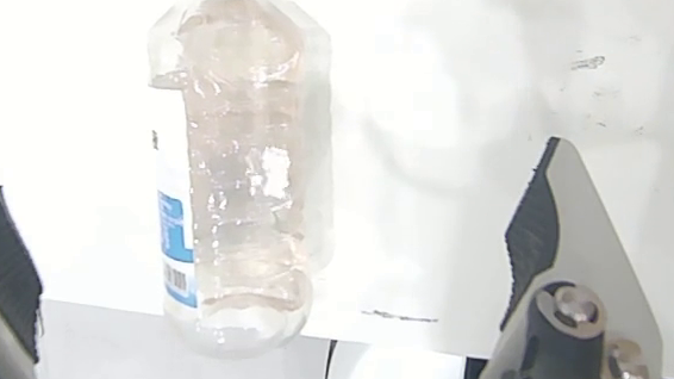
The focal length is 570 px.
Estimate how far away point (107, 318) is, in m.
1.101
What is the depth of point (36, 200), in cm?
31.1
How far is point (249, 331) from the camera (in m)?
0.242
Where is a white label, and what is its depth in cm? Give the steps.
Location: (170, 135)
Edge pixels: (167, 90), (180, 312)
Size in the image = √((180 − 167)² + (312 − 90)²) = 222 px
Physical size ≈ 9.3 cm
Distance = focal length × physical size ÷ size in the image = 570 × 9.3 ÷ 222 = 23.9 cm
